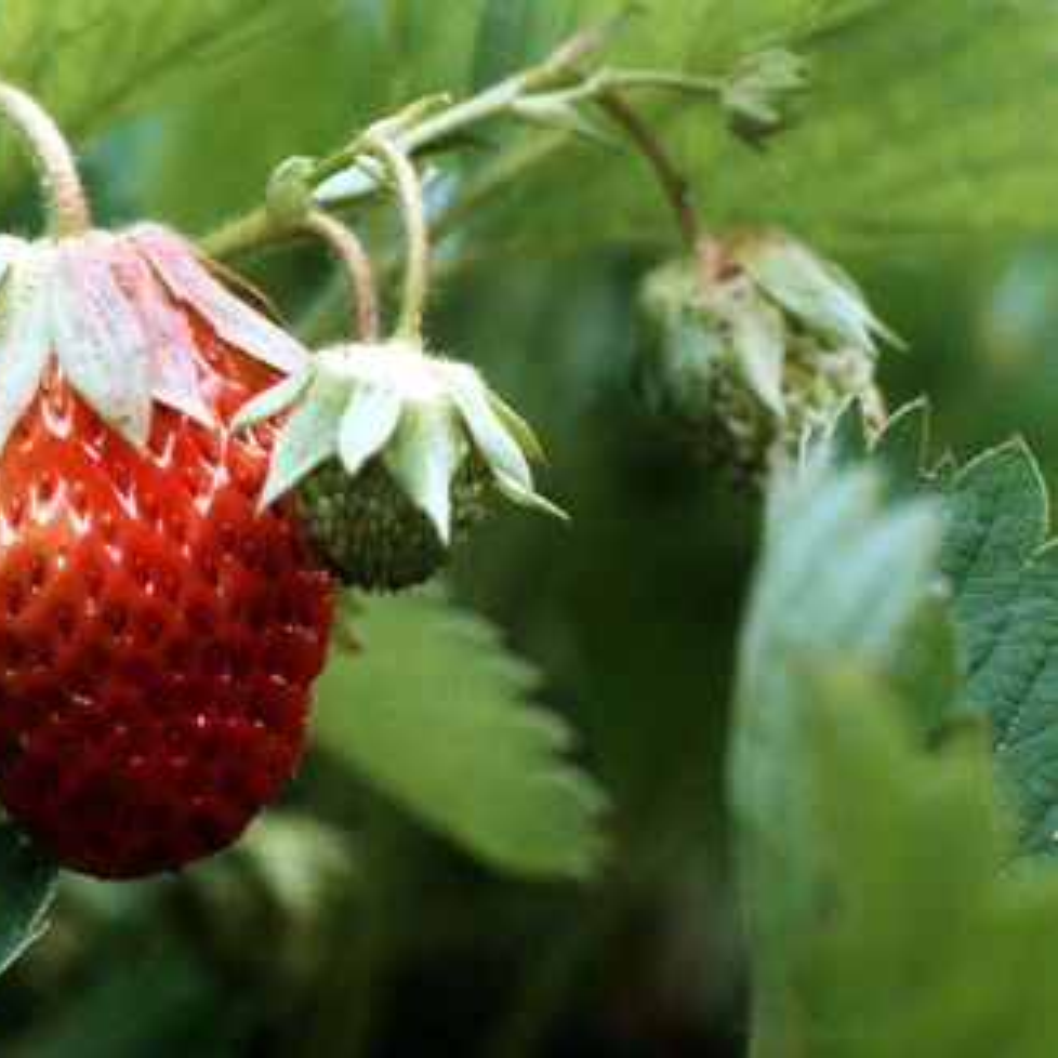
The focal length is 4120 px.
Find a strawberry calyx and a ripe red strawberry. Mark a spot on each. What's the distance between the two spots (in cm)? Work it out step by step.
Strawberry calyx: at (69, 329), depth ≈ 22.5 cm
Ripe red strawberry: at (98, 559), depth ≈ 22.4 cm
Offset in the image plane ≈ 1.3 cm
Depth offset = 22.5 - 22.4 = 0.1 cm
Straight-line distance = √(offset in the image plane² + depth offset²) = √(1.3² + 0.1²) = 1.3 cm
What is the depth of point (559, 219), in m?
0.28
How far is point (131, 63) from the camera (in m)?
0.26
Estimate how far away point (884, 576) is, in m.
0.18
